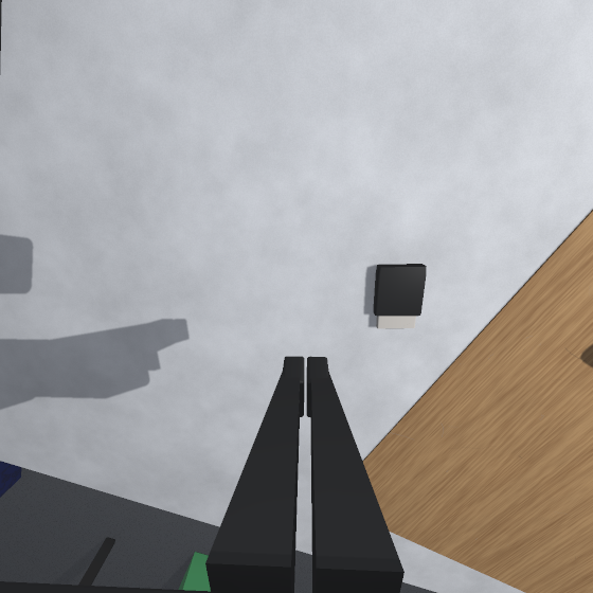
**Question:** Of the plug at (398, 294) and point (217, 457), which is a longer way from the camera?
**Answer:** Probably point (217, 457).

**Question:** How far away does point (324, 36) sit from the point where this was shot? A rough figure will do.
**Answer:** Somewhere near 17 cm.

**Question:** Has point (459, 388) got more than 60 cm of space between it and the camera?
**Answer:** no

